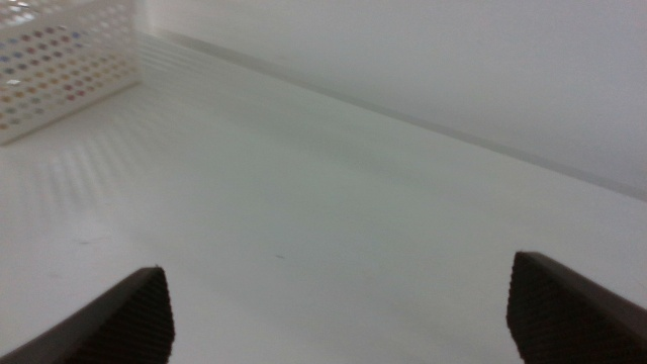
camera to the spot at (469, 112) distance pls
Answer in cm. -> 63 centimeters
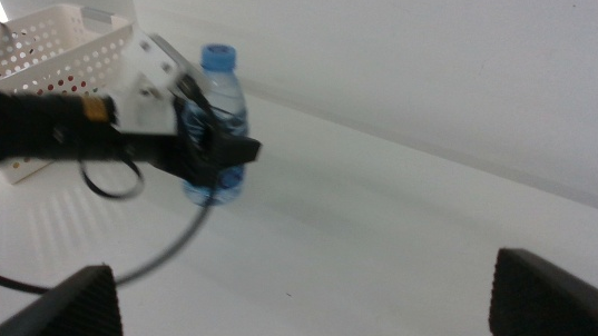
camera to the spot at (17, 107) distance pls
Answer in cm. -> 35 centimeters
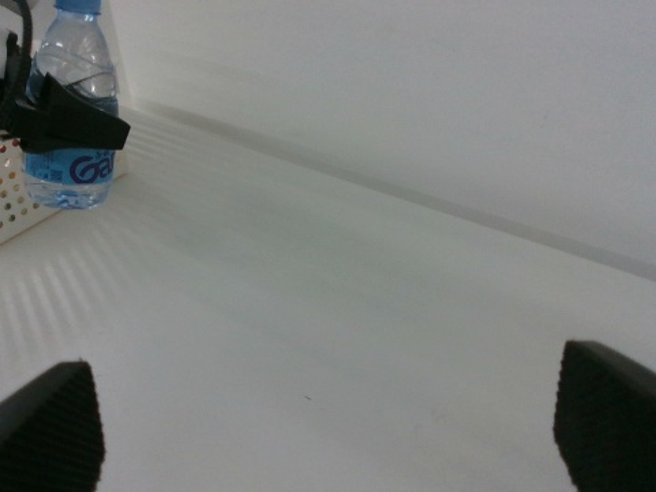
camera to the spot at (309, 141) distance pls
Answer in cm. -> 82 centimeters
